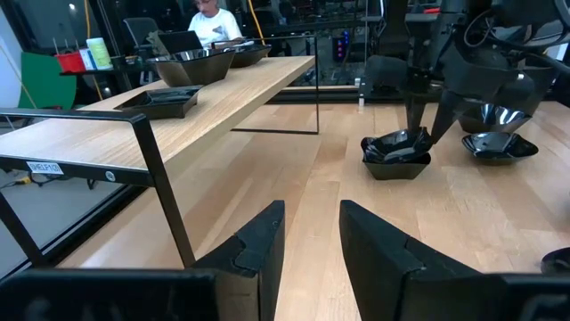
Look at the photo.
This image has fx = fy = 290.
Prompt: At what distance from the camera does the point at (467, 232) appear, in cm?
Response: 30 centimeters.

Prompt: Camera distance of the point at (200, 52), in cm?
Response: 39 centimeters.

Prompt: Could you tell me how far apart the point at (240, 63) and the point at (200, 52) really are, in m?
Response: 0.08 meters.

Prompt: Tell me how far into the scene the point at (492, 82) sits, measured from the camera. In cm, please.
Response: 30 centimeters.

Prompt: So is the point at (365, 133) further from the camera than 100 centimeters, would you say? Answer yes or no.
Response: No.

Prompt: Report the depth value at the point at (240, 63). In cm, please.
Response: 45 centimeters.

